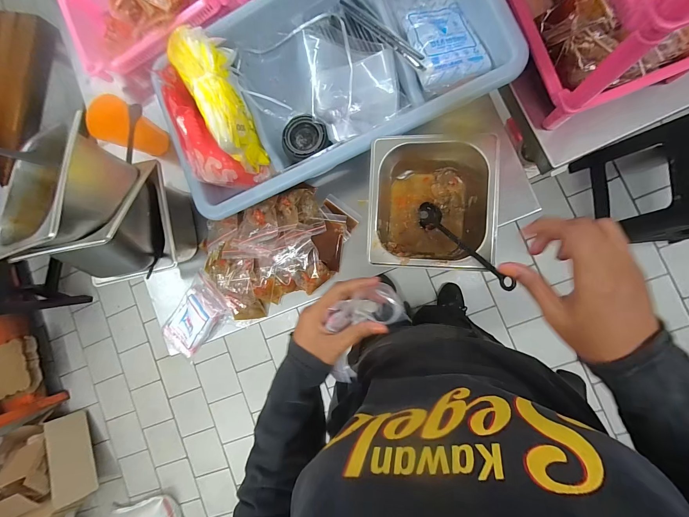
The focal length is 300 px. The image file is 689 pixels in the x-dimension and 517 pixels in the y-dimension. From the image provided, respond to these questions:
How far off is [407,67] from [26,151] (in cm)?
54.9

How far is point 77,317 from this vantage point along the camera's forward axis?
61.98 inches

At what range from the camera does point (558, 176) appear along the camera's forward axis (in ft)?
3.861

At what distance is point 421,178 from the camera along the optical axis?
484 millimetres

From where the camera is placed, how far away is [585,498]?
0.168 meters

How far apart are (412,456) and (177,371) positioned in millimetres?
1602

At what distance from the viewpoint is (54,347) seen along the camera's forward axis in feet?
5.003

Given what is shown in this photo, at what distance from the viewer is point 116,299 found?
1.556 metres

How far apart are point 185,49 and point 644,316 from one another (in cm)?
57.5

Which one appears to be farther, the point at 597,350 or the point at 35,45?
the point at 35,45

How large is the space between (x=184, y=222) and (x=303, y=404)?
395 mm

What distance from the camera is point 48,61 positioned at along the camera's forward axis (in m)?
1.160

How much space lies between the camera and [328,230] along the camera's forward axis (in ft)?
1.625

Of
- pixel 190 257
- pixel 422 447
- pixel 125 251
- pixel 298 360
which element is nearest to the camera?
pixel 422 447

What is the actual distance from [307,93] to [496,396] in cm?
46.7

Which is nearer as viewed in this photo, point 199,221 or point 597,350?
point 597,350

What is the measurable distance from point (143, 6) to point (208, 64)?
11.96 inches

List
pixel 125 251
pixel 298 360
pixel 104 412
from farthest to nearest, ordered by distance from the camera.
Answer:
1. pixel 104 412
2. pixel 125 251
3. pixel 298 360

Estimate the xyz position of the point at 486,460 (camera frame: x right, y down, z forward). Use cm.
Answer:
(9.4, 13.3, 19.8)

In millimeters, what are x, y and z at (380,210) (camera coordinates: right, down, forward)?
(60, -80, 499)

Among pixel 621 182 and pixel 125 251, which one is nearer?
pixel 125 251

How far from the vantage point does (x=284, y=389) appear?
1.059 ft

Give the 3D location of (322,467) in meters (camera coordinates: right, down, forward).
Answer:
(-0.016, 0.158, 0.228)
